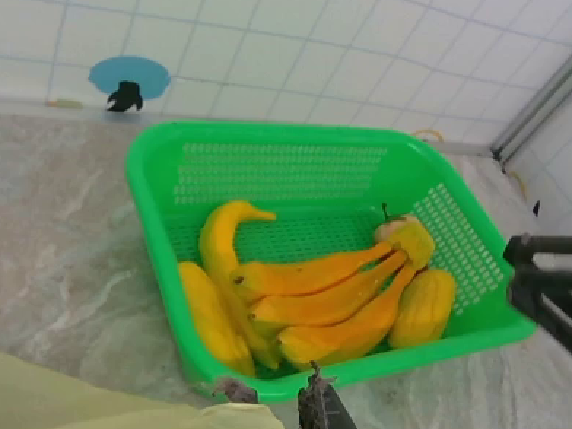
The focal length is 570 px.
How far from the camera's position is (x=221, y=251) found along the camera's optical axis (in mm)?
514

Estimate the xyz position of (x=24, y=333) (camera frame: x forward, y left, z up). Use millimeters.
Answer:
(435, 202, -92)

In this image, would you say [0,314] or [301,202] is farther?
[301,202]

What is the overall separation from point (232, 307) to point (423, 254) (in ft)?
0.733

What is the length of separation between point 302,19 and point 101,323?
40.1cm

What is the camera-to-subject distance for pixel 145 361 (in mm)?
460

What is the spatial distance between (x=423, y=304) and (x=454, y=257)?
0.097 meters

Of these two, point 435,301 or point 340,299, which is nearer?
point 340,299

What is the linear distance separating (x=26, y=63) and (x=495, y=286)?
1.757ft

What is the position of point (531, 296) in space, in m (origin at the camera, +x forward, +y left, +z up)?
(0.266, -0.114, -0.038)

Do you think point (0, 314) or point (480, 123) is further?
point (480, 123)

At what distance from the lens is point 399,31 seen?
71.4 centimetres

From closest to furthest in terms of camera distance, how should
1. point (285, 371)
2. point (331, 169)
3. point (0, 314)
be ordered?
point (0, 314), point (285, 371), point (331, 169)

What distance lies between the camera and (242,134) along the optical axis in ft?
1.781

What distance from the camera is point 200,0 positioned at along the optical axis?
0.593m

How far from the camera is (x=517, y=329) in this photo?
0.526 m

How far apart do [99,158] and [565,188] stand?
69.5 centimetres

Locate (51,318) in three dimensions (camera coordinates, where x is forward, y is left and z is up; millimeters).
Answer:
(452, 188, -84)

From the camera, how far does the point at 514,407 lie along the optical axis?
589 millimetres

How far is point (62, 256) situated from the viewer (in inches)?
19.37

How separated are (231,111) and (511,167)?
0.515m

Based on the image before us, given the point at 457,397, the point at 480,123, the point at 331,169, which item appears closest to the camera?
the point at 457,397

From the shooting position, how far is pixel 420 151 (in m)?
0.649
